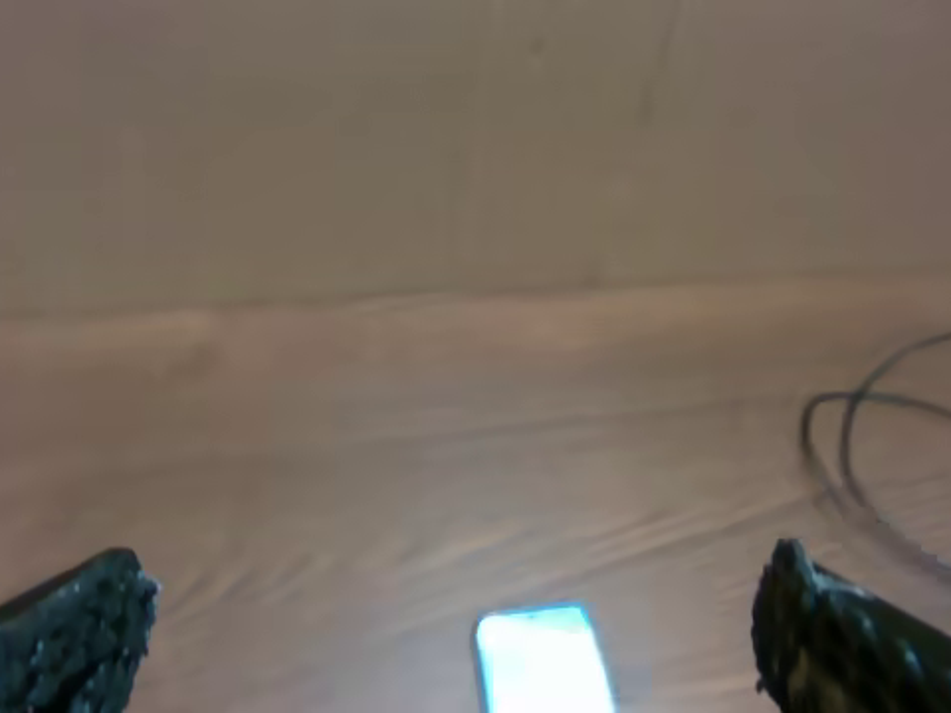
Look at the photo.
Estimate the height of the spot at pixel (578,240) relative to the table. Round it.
6 cm
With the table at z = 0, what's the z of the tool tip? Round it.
33 cm
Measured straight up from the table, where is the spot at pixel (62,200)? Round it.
12 cm
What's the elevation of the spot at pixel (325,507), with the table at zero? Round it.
0 cm
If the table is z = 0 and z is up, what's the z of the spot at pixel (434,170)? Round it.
13 cm
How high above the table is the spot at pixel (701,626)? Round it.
0 cm
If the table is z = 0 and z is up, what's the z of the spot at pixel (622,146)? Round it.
15 cm
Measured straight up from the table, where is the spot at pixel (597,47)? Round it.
24 cm
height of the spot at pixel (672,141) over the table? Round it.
16 cm
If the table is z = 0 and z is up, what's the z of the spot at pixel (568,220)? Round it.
8 cm
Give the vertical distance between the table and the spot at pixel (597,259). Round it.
3 cm
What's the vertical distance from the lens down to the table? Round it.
43 cm
